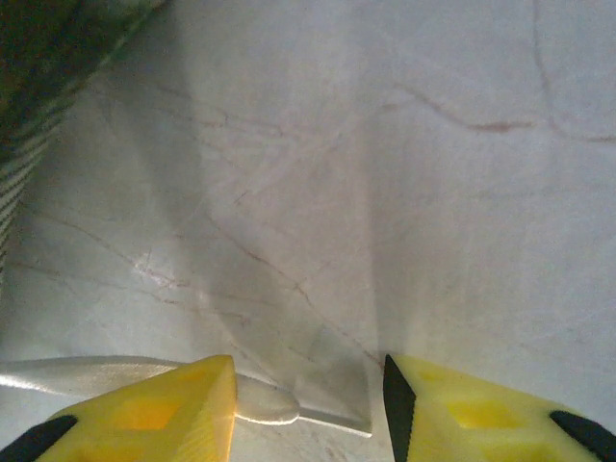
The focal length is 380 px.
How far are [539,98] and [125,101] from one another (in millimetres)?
91

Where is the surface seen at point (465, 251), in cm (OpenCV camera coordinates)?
(3.7, 0.4, 8.5)

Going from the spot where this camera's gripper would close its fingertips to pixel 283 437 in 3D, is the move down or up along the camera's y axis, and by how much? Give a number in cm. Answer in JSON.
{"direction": "down", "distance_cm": 2.0}

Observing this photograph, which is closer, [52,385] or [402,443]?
[402,443]

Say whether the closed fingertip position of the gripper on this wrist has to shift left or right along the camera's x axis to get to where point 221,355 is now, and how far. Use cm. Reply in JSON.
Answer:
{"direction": "left", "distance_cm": 2.1}

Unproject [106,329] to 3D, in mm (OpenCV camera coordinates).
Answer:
(-54, 26, 102)

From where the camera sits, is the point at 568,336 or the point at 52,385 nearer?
the point at 568,336

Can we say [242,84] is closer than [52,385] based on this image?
Yes

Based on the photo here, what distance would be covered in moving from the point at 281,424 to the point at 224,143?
0.244ft

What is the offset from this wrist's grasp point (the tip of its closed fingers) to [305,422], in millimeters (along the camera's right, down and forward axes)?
(-1, 15, 7)

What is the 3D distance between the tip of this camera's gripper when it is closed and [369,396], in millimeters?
17

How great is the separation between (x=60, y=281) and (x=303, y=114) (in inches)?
3.08

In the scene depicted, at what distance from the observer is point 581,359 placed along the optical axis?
0.087 metres

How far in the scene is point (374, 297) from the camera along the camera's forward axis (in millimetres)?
90

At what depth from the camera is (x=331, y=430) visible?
0.099 meters

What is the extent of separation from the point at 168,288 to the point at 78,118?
0.153 ft

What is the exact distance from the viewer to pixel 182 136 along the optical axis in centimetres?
8.8

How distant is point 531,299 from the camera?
8.5 centimetres

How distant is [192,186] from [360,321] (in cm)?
5.2

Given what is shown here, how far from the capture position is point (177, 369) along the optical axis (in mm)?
81

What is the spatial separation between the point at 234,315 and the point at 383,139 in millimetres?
56

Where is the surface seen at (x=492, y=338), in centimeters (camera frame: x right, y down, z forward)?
(4.4, 2.5, 8.9)

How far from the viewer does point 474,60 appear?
0.077 metres

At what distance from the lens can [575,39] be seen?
7.4 cm

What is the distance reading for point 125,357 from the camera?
103 millimetres
